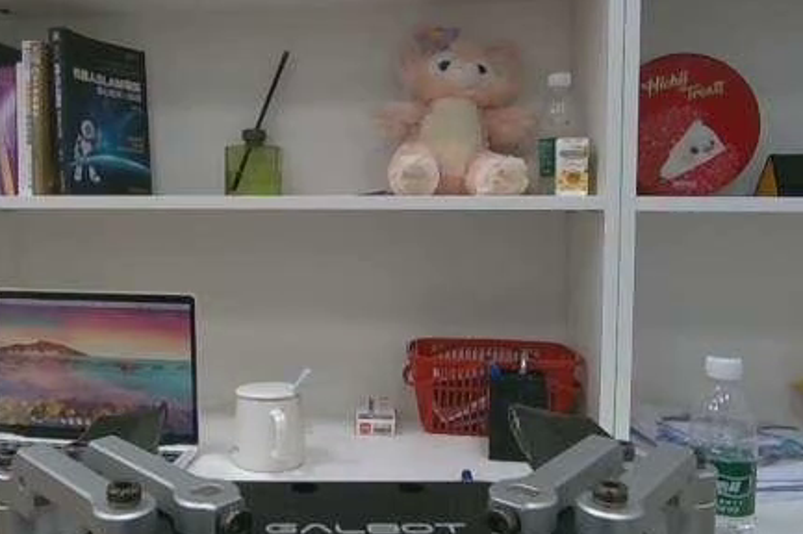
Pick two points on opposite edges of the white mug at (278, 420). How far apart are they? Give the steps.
Actual size: about 8.3 cm
Opposite edges: (236, 419), (303, 421)
Size in the image = sqrt((303 - 236)^2 + (421 - 419)^2) = 67 px
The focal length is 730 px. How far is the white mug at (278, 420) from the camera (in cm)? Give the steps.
Distance from the camera = focal length * actual size / size in the image = 730 * 8.3 / 67 = 90.4 cm
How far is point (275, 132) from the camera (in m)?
1.25
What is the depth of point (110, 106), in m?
1.20
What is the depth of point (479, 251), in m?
1.20
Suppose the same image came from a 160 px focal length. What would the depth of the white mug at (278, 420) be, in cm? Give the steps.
Distance from the camera = focal length * actual size / size in the image = 160 * 8.3 / 67 = 19.8 cm
